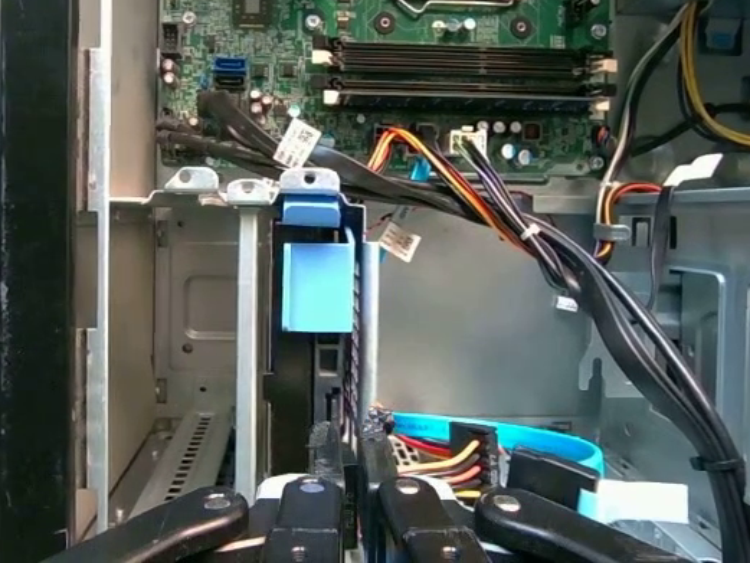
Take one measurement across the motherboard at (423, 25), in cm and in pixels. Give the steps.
Physical size ≈ 24.3 cm
Endpoints: (160, 25), (609, 25)
Size in pixels = 609 - 160 = 449 px
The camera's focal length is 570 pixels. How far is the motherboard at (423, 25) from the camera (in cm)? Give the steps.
Distance = focal length * physical size / size in pixels = 570 * 24.3 / 449 = 30.8 cm
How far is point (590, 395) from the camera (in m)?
0.33
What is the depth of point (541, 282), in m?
0.33
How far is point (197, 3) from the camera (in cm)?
30.2
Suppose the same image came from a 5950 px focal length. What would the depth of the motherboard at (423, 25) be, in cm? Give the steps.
Distance = focal length * physical size / size in pixels = 5950 * 24.3 / 449 = 322.0 cm
